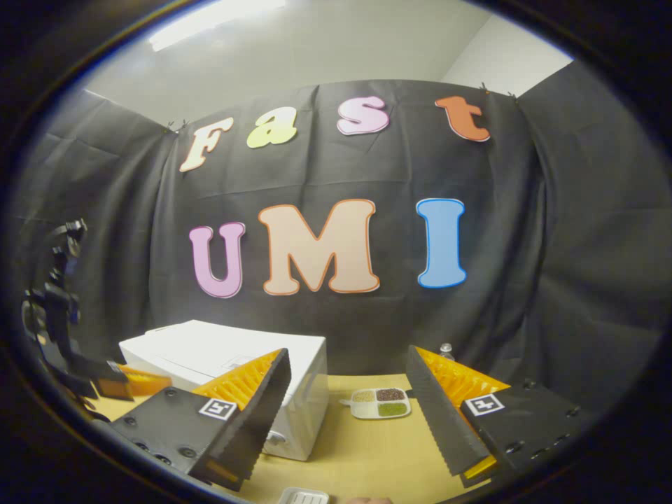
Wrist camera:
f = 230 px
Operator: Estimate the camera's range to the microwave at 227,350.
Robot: Roughly 40.3 centimeters
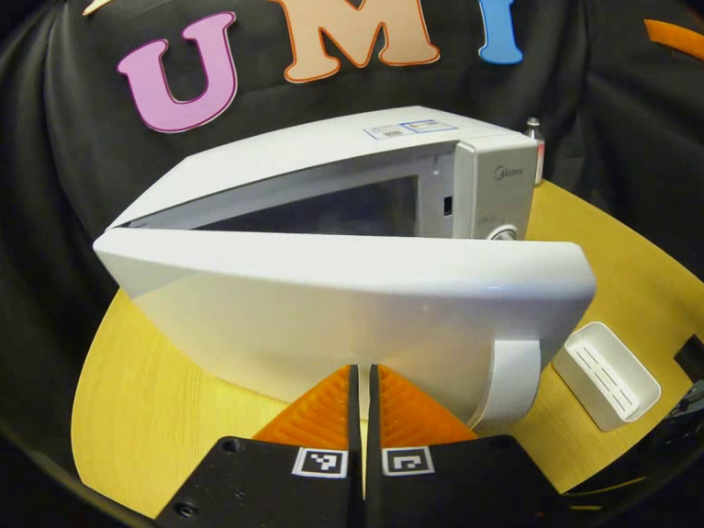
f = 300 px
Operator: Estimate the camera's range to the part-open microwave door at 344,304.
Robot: Roughly 11.6 centimeters
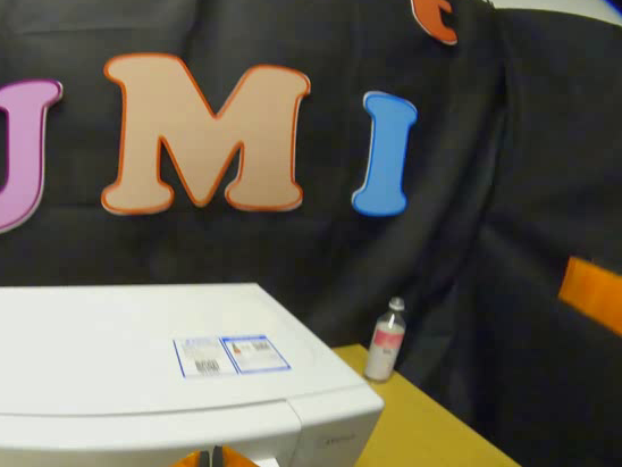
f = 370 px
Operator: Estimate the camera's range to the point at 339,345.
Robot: Roughly 72.4 centimeters
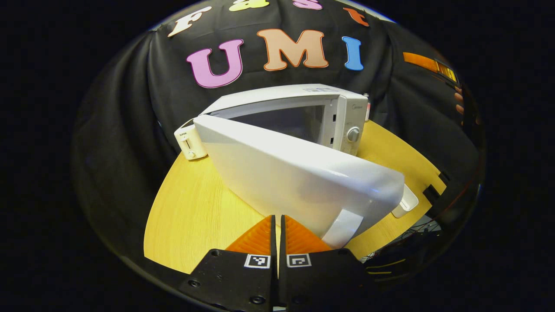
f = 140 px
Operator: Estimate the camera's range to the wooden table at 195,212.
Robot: Roughly 31.1 centimeters
